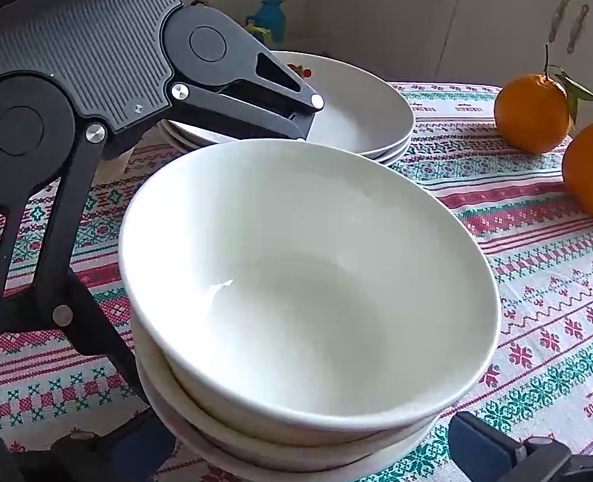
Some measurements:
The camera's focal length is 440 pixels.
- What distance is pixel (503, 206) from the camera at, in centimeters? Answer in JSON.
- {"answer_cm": 32.4}
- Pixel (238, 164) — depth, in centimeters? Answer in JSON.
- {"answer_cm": 14.6}
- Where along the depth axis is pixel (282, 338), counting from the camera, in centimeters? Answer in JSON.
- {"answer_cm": 14.5}
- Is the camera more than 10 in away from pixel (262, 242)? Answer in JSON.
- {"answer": false}
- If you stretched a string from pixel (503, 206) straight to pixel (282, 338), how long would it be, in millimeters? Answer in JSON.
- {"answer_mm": 253}
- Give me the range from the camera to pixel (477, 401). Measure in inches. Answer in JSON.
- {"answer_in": 7.8}
